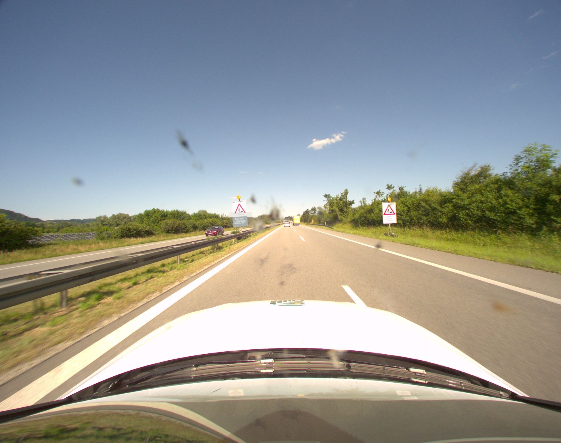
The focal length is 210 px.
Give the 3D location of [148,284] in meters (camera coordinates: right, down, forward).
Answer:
(-3.27, 1.53, 5.05)

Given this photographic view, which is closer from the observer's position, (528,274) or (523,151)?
(528,274)

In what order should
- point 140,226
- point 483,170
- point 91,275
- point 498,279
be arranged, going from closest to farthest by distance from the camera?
point 91,275, point 498,279, point 483,170, point 140,226

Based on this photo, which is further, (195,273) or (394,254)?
(394,254)

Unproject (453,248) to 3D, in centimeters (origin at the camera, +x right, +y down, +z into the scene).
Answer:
(848, 139, 1053)

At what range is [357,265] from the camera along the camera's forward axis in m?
7.02

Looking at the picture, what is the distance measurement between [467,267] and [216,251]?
33.9 ft

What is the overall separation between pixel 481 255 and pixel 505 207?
5.74 metres

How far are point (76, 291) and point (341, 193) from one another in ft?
156

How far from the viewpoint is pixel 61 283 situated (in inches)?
137

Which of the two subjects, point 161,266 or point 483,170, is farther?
point 483,170

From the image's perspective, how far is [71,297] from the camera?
425 cm

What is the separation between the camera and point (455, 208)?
50.8ft

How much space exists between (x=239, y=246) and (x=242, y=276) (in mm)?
7725

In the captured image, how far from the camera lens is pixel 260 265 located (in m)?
7.27

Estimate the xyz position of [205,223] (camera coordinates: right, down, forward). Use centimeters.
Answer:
(-2392, 87, 6348)

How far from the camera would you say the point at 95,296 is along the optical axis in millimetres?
4155

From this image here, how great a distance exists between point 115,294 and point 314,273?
15.5 feet

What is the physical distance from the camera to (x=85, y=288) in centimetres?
495

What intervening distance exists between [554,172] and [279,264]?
13.9 metres

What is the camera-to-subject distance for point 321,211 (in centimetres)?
7333

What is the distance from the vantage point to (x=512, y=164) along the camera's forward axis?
12.2 meters

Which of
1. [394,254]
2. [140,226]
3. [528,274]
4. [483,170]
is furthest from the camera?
[140,226]
